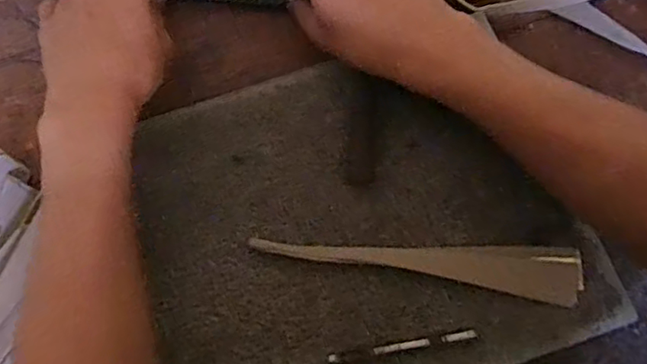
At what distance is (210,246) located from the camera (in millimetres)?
362

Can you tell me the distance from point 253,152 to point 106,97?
10.4cm

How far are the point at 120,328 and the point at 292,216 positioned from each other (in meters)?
0.127

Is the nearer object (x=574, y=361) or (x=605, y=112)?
(x=605, y=112)

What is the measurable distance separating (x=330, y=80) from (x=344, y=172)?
0.065 metres

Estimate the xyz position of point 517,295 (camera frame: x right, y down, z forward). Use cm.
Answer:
(11.5, 6.7, 36.4)

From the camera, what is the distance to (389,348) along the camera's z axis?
1.156 feet

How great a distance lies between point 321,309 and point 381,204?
75mm

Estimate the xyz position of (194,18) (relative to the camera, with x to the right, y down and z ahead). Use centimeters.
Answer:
(-9.7, -12.2, 42.1)

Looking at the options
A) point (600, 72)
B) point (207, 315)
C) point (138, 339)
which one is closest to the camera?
point (138, 339)

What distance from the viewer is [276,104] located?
389mm

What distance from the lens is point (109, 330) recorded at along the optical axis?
28.1 cm

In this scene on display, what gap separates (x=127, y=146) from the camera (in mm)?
321

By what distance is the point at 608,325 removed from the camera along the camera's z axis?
1.188ft

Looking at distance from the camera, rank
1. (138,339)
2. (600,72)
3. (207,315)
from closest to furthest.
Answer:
(138,339), (207,315), (600,72)

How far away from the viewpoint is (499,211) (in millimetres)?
381

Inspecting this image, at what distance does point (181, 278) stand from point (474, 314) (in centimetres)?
17.7

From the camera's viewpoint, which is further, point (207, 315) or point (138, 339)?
point (207, 315)

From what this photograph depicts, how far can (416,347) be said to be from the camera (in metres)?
0.354

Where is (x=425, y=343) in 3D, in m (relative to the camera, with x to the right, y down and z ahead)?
(0.059, 0.093, 0.354)

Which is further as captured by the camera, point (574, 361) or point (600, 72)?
point (600, 72)

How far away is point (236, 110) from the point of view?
0.386 meters

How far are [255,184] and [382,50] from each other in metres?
0.118
